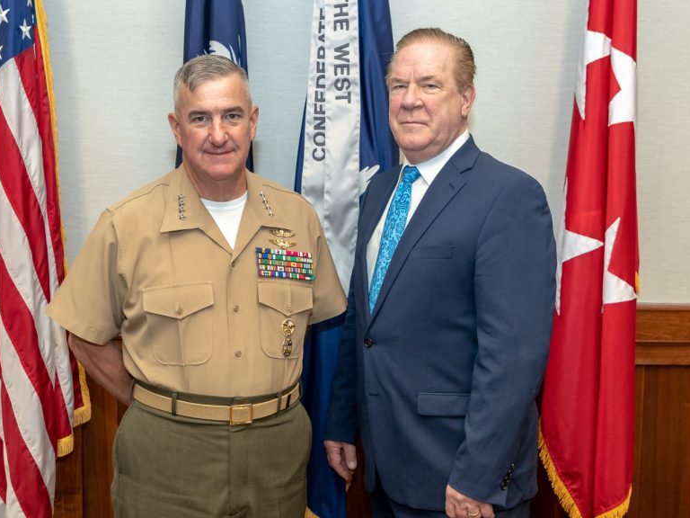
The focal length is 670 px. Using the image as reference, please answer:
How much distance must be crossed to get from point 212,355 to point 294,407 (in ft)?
0.88

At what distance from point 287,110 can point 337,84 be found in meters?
0.28

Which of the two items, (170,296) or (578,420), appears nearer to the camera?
(170,296)

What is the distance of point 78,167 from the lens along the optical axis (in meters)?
2.19

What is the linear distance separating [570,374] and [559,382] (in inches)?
1.6

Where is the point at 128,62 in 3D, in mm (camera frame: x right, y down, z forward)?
(-717, -652, 2172)

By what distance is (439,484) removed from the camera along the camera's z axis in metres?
1.48

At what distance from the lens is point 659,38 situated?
2237mm

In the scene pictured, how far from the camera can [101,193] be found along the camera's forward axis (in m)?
2.21

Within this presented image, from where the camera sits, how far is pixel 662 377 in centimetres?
230

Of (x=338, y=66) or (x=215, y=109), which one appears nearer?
(x=215, y=109)

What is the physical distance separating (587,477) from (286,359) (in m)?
0.98

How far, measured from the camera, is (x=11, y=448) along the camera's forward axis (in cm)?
193

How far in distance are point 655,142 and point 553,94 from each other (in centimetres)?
37

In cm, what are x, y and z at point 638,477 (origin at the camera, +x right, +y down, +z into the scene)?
(99, 74, 232)

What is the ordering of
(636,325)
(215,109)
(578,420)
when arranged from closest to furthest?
(215,109) → (578,420) → (636,325)

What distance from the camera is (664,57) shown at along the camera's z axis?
224 centimetres

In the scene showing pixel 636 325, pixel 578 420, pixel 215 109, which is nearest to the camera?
pixel 215 109

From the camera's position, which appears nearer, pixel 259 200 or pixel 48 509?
pixel 259 200

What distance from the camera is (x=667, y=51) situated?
2241 mm

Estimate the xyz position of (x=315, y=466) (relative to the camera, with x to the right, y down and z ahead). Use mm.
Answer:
(-89, 628, 2018)

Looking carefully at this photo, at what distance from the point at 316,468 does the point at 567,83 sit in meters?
1.49

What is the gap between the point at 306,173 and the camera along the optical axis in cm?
203
